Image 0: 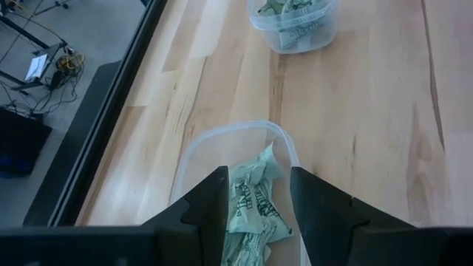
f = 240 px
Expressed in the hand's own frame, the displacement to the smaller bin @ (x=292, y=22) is four centimetres to the right, eight centimetres up and thirteen centimetres forward.
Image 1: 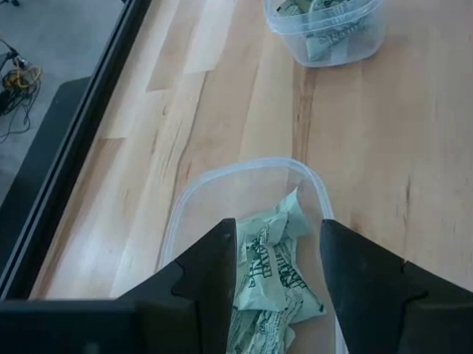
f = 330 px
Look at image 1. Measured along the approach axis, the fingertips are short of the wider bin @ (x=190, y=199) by fourteen centimetres.
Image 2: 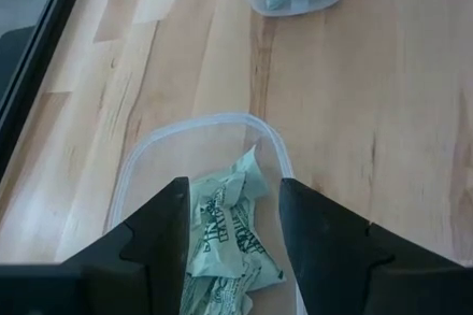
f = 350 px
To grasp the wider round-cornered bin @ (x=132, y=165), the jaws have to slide left.
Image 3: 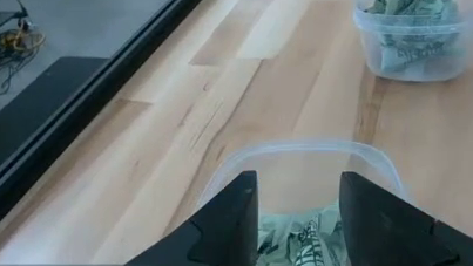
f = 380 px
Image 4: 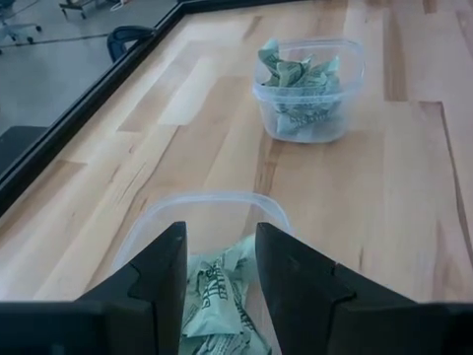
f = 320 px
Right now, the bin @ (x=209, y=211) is fourteen centimetres from the gripper tips.
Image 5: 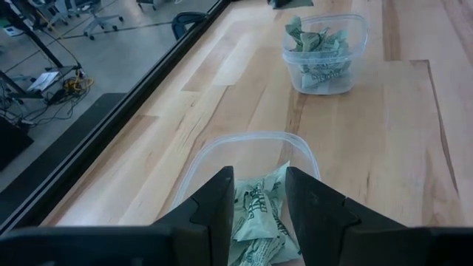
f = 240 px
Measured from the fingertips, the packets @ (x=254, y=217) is five centimetres away.
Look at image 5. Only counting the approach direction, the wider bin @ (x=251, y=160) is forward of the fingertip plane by twelve centimetres.
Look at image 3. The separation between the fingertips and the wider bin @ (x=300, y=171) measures thirteen centimetres.
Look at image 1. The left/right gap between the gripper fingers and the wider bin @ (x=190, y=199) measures six centimetres to the left.
